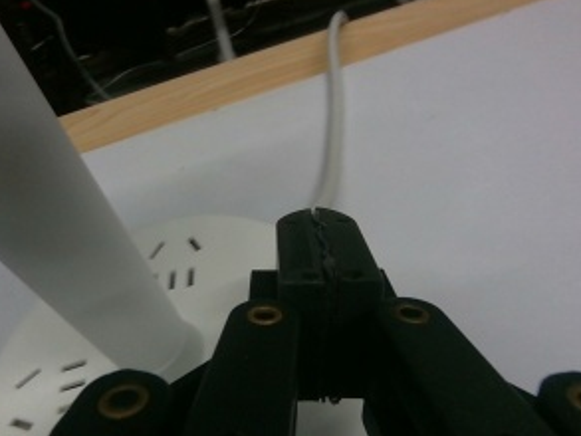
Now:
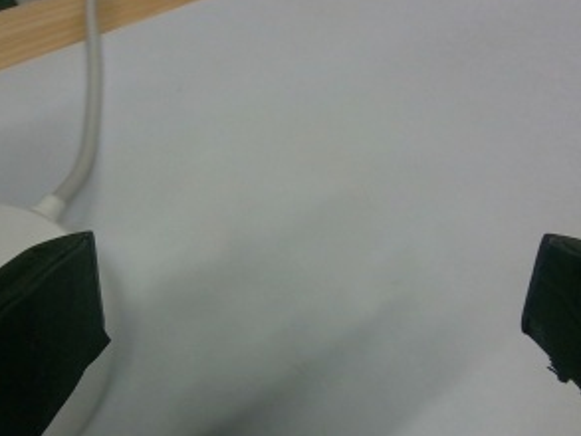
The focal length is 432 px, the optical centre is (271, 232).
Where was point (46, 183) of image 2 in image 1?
[283, 207]
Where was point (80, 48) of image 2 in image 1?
[321, 79]
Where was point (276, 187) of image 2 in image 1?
out of view
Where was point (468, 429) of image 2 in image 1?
out of view
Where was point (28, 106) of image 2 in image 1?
[268, 131]
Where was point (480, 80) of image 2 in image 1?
out of view
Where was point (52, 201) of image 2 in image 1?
hidden
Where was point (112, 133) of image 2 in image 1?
[355, 161]
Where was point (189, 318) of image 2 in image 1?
hidden
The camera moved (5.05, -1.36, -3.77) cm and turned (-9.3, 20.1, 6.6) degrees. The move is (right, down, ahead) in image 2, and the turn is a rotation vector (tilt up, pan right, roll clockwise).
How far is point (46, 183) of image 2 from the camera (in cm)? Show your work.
Match in image 1: (283, 207)
Lens distortion: small
Corrected for the turn = (283, 207) rotated by (9.3, -20.1, -6.6) degrees = (117, 139)
Disparity in x = 117 − 46 = 71 px
Pixels from centre = 117 − 271 = -154 px
Depth = (focal length × move right − pixels from centre × move ahead) / disparity = (432 × 5.05 − (-154) × (-3.77)) / 71 = (2181.6 − 580.58) / 71 = 1601.02 / 71 = 22.5 cm
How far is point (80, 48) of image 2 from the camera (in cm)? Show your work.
Match in image 1: (321, 79)
Lens distortion: small
Corrected for the turn = (321, 79) rotated by (9.3, -20.1, -6.6) degrees = (141, -8)
Disparity in x = 141 − 80 = 61 px
Pixels from centre = 141 − 271 = -130 px
Depth = (focal length × move right − pixels from centre × move ahead) / disparity = (432 × 5.05 − (-130) × (-3.77)) / 61 = (2181.6 − 490.1) / 61 = 1691.5 / 61 = 27.7 cm
